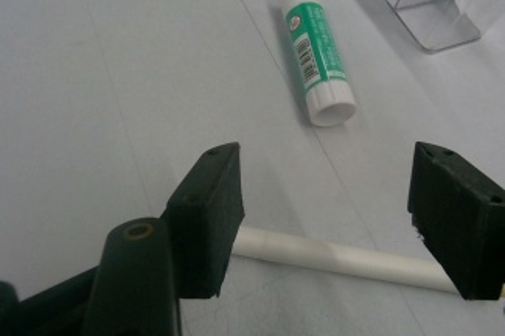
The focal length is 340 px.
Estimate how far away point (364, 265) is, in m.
0.152
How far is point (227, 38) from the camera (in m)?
0.209
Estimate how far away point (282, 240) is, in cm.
14.9
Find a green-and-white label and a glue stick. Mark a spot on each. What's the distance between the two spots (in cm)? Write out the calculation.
Green-and-white label: pixel (314, 45), depth ≈ 18.6 cm
Glue stick: pixel (327, 91), depth ≈ 17.4 cm
Gap in the image plane ≈ 2.7 cm
Depth gap = 18.6 - 17.4 = 1.2 cm
Total distance = sqrt(gap in the image plane^2 + depth gap^2) = sqrt(2.7^2 + 1.2^2) = 3.0 cm
